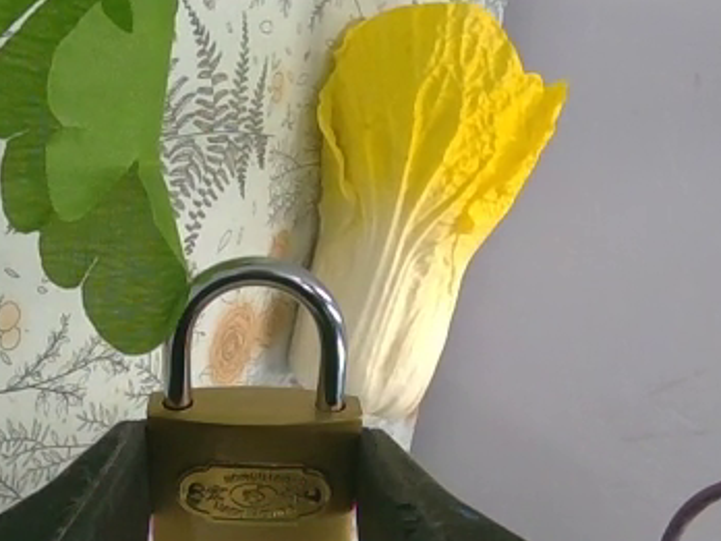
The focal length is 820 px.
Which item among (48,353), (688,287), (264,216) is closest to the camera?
(48,353)

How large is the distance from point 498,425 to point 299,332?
14.96 inches

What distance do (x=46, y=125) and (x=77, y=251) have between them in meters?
0.02

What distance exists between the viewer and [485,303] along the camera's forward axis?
0.75 meters

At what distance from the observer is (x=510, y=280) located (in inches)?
29.22

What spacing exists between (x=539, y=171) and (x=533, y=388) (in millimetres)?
191

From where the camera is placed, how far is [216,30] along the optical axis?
0.32 m

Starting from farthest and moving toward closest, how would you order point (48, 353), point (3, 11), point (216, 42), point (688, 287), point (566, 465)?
point (566, 465)
point (688, 287)
point (216, 42)
point (48, 353)
point (3, 11)

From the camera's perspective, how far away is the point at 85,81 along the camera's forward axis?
11.3 centimetres

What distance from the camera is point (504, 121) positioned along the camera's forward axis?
395 mm

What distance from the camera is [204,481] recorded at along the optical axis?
0.433 ft

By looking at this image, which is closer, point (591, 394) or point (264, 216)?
point (264, 216)

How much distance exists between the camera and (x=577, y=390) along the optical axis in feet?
2.40

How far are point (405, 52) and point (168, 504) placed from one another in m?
0.28

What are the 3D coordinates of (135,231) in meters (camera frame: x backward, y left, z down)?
(-0.125, 0.035, -0.006)

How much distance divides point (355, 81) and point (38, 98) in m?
0.28

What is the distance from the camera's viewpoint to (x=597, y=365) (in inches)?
28.52

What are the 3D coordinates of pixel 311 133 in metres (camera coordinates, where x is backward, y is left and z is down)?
(-0.414, 0.025, -0.068)

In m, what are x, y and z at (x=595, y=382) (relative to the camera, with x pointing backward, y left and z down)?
(-0.726, -0.201, 0.098)

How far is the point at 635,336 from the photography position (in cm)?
71.3

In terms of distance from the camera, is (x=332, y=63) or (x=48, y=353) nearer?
(x=48, y=353)

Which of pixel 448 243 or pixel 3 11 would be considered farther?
pixel 448 243

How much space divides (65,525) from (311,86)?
338 mm
